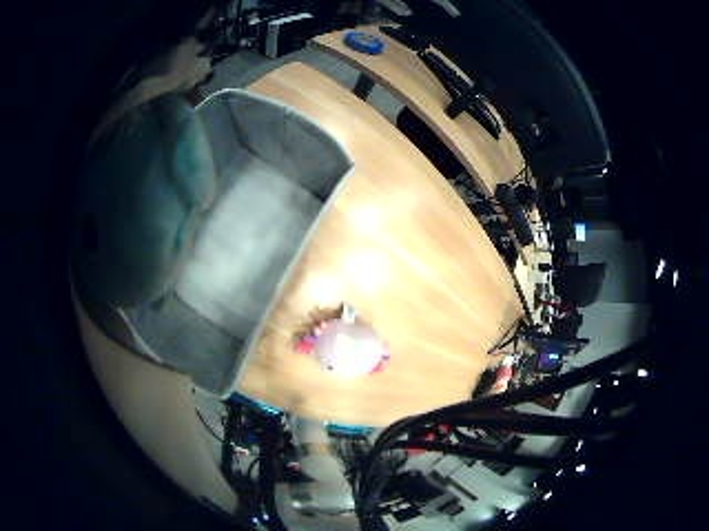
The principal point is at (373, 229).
**Question:** The spot at (395, 198) nearer to the lens than the spot at (457, 288)? Write 1 for yes and 0 for no.
**Answer:** 1

**Question:** If I'm looking through this camera, how far away is the spot at (426, 105)?
**Answer:** The distance between the lens and the spot at (426, 105) is 0.361 m.

**Question:** The spot at (406, 279) is how far from the camera?
**Answer:** Along the camera's viewing axis, the spot at (406, 279) is 0.385 m out.

**Question:** Which is the more distant of the spot at (238, 255) and the spot at (415, 324)?
**Answer:** Between the spot at (238, 255) and the spot at (415, 324), the one lying at greater depth is the spot at (415, 324).

**Question:** Find the depth of the spot at (333, 189).
**Answer:** The spot at (333, 189) has a depth from the camera of 0.240 m.

